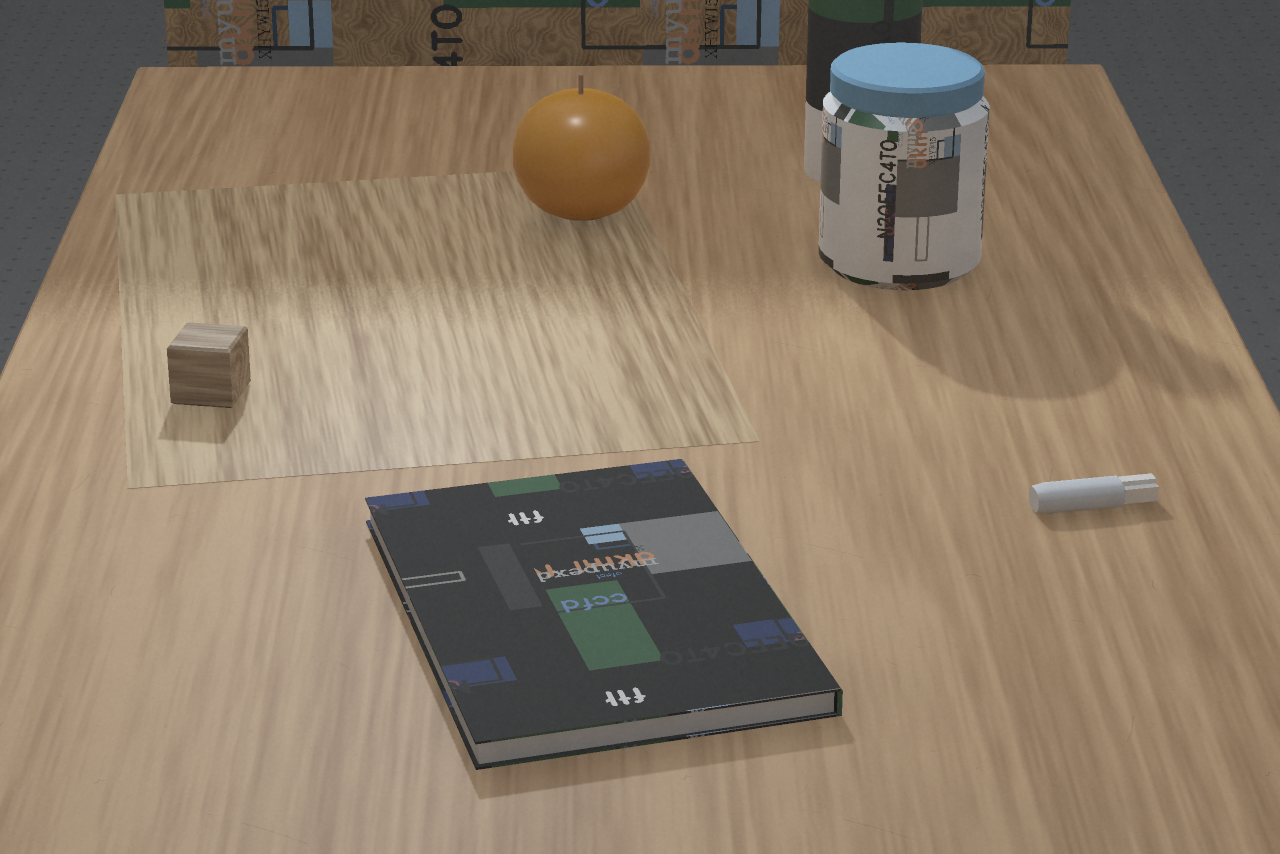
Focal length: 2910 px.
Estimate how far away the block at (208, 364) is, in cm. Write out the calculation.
Actual size ≈ 3.7 cm
Edge pixels: (206, 405), (211, 324)
Size in pixels = √((211 − 206)² + (405 − 324)²) = 81 px
Depth = focal length × actual size ÷ size in pixels = 2910 × 3.7 ÷ 81 = 132.9 cm
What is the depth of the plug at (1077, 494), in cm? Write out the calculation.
Actual size ≈ 5.5 cm
Edge pixels: (1029, 499), (1158, 487)
Size in pixels = √((1158 − 1029)² + (499 − 487)²) = 130 px
Depth = focal length × actual size ÷ size in pixels = 2910 × 5.5 ÷ 130 = 123.1 cm
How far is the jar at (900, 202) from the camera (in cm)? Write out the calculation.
Actual size ≈ 12.3 cm
Edge pixels: (896, 289), (909, 43)
Size in pixels = √((909 − 896)² + (289 − 43)²) = 246 px
Depth = focal length × actual size ÷ size in pixels = 2910 × 12.3 ÷ 246 = 145.5 cm
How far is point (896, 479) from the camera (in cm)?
123.3
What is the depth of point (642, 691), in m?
1.050
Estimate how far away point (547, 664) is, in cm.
106.7
